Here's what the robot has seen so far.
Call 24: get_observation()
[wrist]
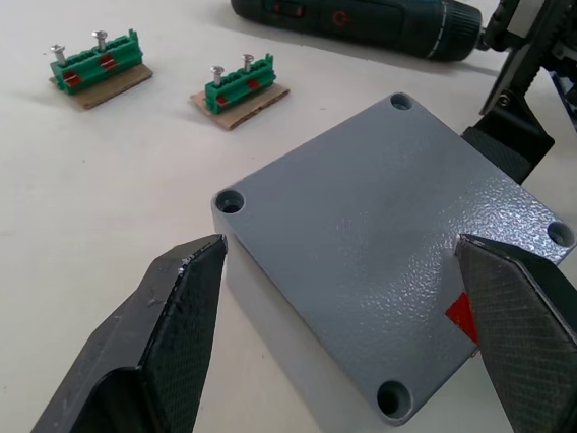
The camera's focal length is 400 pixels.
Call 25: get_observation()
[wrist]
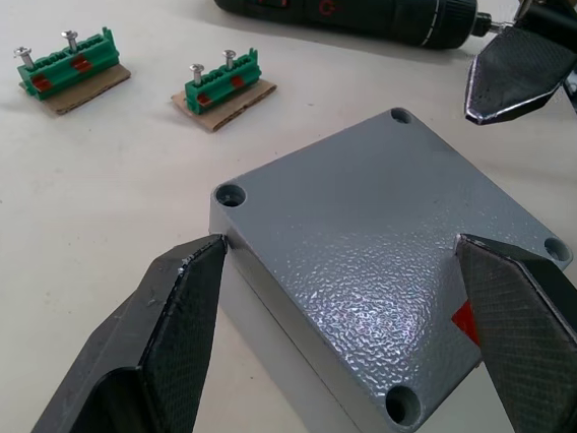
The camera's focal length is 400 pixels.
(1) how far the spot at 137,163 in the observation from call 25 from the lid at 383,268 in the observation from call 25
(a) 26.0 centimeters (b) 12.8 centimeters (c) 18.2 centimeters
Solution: (b)
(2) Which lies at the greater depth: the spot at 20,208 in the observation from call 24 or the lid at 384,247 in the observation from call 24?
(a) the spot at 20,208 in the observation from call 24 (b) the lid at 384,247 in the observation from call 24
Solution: (a)
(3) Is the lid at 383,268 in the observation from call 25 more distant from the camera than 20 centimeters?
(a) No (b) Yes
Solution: (a)
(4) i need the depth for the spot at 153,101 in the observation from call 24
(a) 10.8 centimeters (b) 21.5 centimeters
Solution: (b)
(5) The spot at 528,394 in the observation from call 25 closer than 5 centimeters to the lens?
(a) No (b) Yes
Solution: (a)
